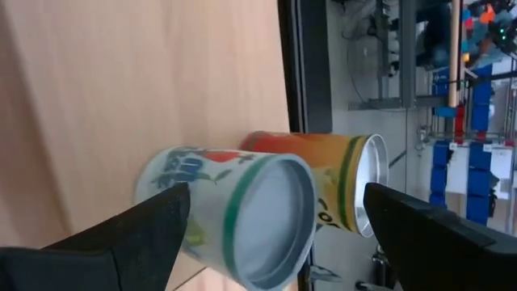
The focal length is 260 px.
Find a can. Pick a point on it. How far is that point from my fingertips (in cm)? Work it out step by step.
Where the fingertips would meet: at (282, 192), depth ≈ 10.9 cm
Can: at (252, 223), depth ≈ 12.2 cm
Ahead = object depth − fingertip depth = 12.2 − 10.9 = 1.3 cm
Right of the fingertips ≈ -1.2 cm
Down from the fingertips ≈ 1.7 cm
Total distance = √(ahead² + right² + down²) = √(1.3² + (-1.2)² + 1.7²) = 2.5 cm
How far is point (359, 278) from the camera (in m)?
2.752
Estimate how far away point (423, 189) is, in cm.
362.7
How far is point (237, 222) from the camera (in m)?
0.107
